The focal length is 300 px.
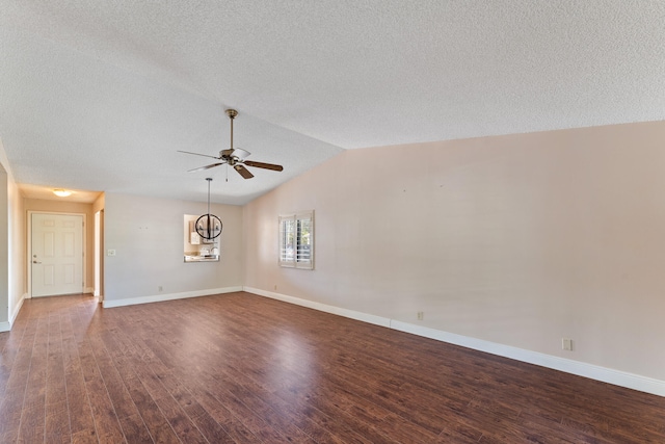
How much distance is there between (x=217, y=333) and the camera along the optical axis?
14.9 ft

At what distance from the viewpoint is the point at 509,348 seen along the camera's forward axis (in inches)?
143

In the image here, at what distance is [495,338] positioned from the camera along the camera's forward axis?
3754 millimetres

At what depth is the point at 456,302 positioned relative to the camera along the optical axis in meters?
4.11

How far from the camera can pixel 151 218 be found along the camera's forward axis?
692 centimetres

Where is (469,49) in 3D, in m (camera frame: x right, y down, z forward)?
(0.90, -1.13, 1.97)

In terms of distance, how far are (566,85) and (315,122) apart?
8.31ft

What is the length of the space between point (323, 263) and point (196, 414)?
372 centimetres

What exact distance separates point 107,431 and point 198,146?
351 centimetres

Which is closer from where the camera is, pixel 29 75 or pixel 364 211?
pixel 29 75

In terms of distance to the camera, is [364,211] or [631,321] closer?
[631,321]

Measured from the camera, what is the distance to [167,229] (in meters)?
7.14

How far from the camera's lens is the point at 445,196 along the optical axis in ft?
14.0

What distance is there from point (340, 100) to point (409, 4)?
1459mm

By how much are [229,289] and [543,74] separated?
7.86 metres

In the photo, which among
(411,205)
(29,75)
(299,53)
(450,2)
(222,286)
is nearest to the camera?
(450,2)

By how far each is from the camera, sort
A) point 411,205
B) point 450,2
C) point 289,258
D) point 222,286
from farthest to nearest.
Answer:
1. point 222,286
2. point 289,258
3. point 411,205
4. point 450,2

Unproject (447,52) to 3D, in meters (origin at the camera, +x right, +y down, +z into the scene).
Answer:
(0.78, -1.15, 2.03)

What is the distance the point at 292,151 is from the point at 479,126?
2913mm

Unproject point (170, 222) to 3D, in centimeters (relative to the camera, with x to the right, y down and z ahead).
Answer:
(-388, 0, 720)

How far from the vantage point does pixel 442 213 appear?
4.29 meters

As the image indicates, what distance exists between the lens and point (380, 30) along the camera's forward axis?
1.88 m

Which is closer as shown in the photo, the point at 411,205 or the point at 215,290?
the point at 411,205
